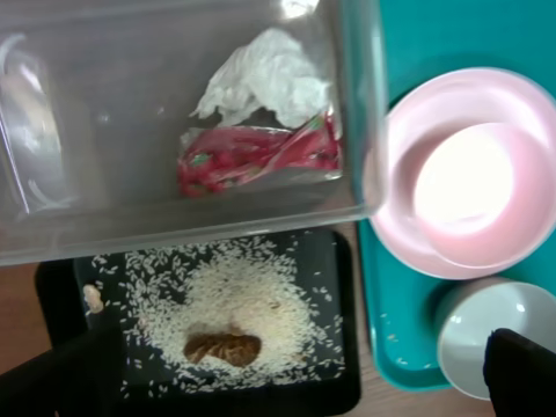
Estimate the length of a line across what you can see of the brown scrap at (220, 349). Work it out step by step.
Actual size ≈ 7.2 cm
Edges: (184, 349), (260, 349)
Apparent size = 260 - 184 = 76 px
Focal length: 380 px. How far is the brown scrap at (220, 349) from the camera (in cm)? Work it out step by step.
Distance = focal length · actual size / apparent size = 380 · 7.2 / 76 = 36.0 cm
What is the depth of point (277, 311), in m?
0.369
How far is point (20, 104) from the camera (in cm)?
31.7
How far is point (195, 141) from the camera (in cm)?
32.3
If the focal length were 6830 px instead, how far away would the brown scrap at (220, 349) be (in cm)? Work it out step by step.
Distance = focal length · actual size / apparent size = 6830 · 7.2 / 76 = 647.1 cm
